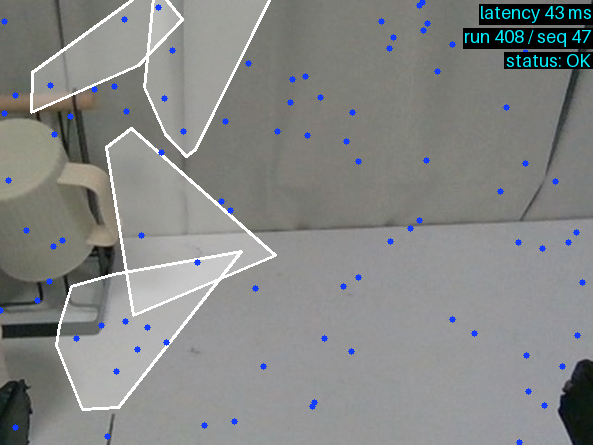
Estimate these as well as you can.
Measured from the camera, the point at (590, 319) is 55.6 cm away.
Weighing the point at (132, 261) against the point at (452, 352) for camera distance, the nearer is the point at (452, 352).
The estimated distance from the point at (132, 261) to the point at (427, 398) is 29.2 cm.
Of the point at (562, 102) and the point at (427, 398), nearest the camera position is the point at (427, 398).
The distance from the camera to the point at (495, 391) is 47.7 cm.
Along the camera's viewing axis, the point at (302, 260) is 61.5 cm out.
